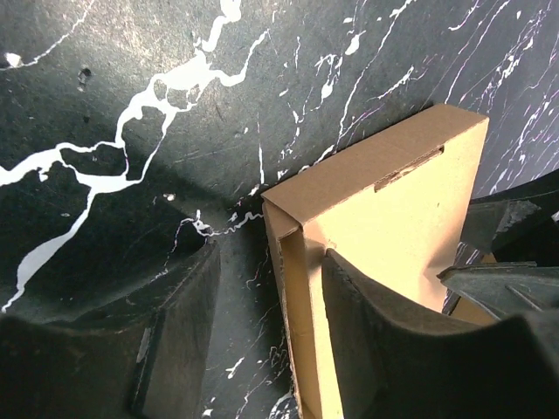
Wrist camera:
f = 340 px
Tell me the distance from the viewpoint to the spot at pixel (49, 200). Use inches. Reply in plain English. The spot at pixel (49, 200) sits 4 in from the camera.
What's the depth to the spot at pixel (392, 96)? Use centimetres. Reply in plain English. The spot at pixel (392, 96) has a depth from the camera of 18 cm.
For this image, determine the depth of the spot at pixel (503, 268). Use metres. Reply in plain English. Relative to the camera, the spot at pixel (503, 268) sits at a depth of 0.21 m.
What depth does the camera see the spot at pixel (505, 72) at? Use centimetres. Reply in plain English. In this image, the depth of the spot at pixel (505, 72) is roughly 24 cm.
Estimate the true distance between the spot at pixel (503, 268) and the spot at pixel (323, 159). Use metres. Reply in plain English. The distance separating the spot at pixel (503, 268) and the spot at pixel (323, 159) is roughly 0.14 m.
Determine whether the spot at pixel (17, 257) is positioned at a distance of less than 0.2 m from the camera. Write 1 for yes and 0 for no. 1
